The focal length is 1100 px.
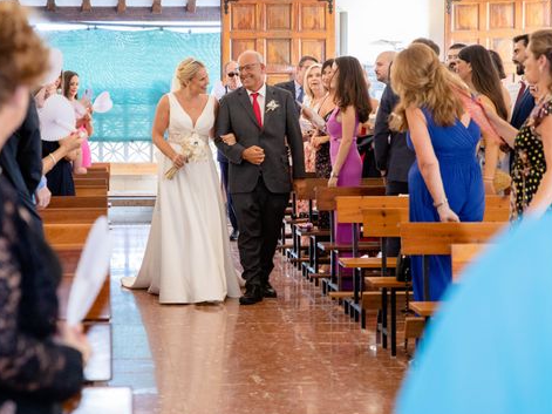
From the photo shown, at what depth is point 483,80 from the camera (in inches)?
291

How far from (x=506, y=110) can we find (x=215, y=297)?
2.64 meters

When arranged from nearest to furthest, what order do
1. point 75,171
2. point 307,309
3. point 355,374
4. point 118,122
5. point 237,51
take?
point 355,374 → point 307,309 → point 75,171 → point 237,51 → point 118,122

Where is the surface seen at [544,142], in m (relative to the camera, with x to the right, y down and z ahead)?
(1.18, -0.28, 4.85)

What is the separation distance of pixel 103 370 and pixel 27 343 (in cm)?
183

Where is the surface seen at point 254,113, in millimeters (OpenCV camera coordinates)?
(-163, -725, 8477)

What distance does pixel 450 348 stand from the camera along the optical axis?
1.69 feet

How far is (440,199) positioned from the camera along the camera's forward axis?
6.17 meters

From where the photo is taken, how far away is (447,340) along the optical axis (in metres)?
0.52

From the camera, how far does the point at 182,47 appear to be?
21162mm

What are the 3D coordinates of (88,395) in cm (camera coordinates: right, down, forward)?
(-60, 60, 352)

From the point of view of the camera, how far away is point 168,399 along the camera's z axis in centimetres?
556

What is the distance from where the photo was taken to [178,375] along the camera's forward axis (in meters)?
6.09

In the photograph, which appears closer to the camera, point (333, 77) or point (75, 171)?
point (333, 77)

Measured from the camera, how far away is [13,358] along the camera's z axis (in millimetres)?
1847

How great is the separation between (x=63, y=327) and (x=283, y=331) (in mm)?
5383

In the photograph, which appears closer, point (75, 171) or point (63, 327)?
point (63, 327)

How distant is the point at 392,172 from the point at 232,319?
65.1 inches

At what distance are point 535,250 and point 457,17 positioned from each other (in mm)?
16036

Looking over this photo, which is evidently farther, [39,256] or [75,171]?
[75,171]

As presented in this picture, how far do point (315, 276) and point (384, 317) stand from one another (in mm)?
2387

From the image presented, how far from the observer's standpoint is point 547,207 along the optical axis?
4820 mm

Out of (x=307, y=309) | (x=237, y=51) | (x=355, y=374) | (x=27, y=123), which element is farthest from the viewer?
(x=237, y=51)
